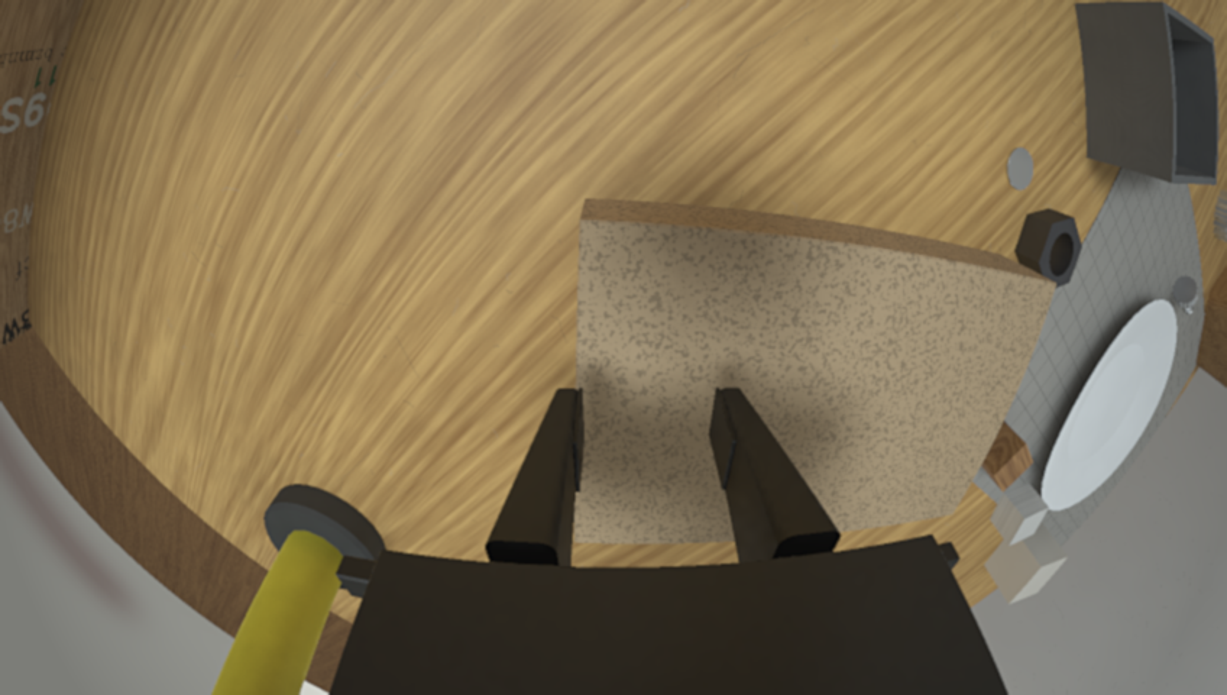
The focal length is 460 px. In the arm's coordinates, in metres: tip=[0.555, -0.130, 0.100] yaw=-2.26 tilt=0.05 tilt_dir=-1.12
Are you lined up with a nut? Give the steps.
Nut: at (1041, 242)
Where the gripper would land: (641, 367)
Error right in the image ≈ 0.211 m
Error up in the image ≈ 0.052 m
Image right, in the arm's axes = (cos(yaw), sin(yaw)) = (cos(-2.26), sin(-2.26)) = (-0.636, -0.772)
Image up, in the arm's axes = (-sin(yaw), cos(yaw)) = (0.772, -0.636)
Move = error right * image right + error up * image up = 0.211 * (-0.636, -0.772) + 0.052 * (0.772, -0.636) = (-0.094, -0.196) m
Target = tip + move = (0.555, -0.130) + (-0.094, -0.196) = (0.461, -0.326) m
Length of the move = sqrt((-0.094)^2 + (-0.196)^2) = 0.217 m
Lined up (within 0.02 m)? 0.217 >= 0.02, so no
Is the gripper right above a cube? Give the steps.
Cube: at (1006, 458)
Where the gripper would land: (641, 367)
Error right in the image ≈ 0.239 m
Error up in the image ≈ -0.082 m
Image right, in the arm's axes = (cos(yaw), sin(yaw)) = (cos(-2.26), sin(-2.26)) = (-0.636, -0.772)
Image up, in the arm's axes = (-sin(yaw), cos(yaw)) = (0.772, -0.636)
Move = error right * image right + error up * image up = 0.239 * (-0.636, -0.772) + (-0.082) * (0.772, -0.636) = (-0.215, -0.132) m
Target = tip + move = (0.555, -0.130) + (-0.215, -0.132) = (0.340, -0.262) m
Length of the move = sqrt((-0.215)^2 + (-0.132)^2) = 0.252 m
Lined up (within 0.02 m)? 0.252 >= 0.02, so no
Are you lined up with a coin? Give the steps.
Coin: at (1019, 168)
Where the gripper would land: (641, 367)
Error right in the image ≈ 0.199 m
Error up in the image ≈ 0.086 m
Image right, in the arm's axes = (cos(yaw), sin(yaw)) = (cos(-2.26), sin(-2.26)) = (-0.636, -0.772)
Image up, in the arm's axes = (-sin(yaw), cos(yaw)) = (0.772, -0.636)
Move = error right * image right + error up * image up = 0.199 * (-0.636, -0.772) + 0.086 * (0.772, -0.636) = (-0.060, -0.208) m
Target = tip + move = (0.555, -0.130) + (-0.060, -0.208) = (0.495, -0.338) m
Length of the move = sqrt((-0.060)^2 + (-0.208)^2) = 0.216 m
Lined up (within 0.02 m)? 0.216 >= 0.02, so no
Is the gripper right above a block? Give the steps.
Block: at (1025, 565)
Where the gripper would land: (641, 367)
Error right in the image ≈ 0.362 m
Error up in the image ≈ -0.219 m
Image right, in the arm's axes = (cos(yaw), sin(yaw)) = (cos(-2.26), sin(-2.26)) = (-0.636, -0.772)
Image up, in the arm's axes = (-sin(yaw), cos(yaw)) = (0.772, -0.636)
Move = error right * image right + error up * image up = 0.362 * (-0.636, -0.772) + (-0.219) * (0.772, -0.636) = (-0.399, -0.140) m
Target = tip + move = (0.555, -0.130) + (-0.399, -0.140) = (0.156, -0.270) m
Length of the move = sqrt((-0.399)^2 + (-0.140)^2) = 0.423 m
Lined up (within 0.02 m)? 0.423 >= 0.02, so no
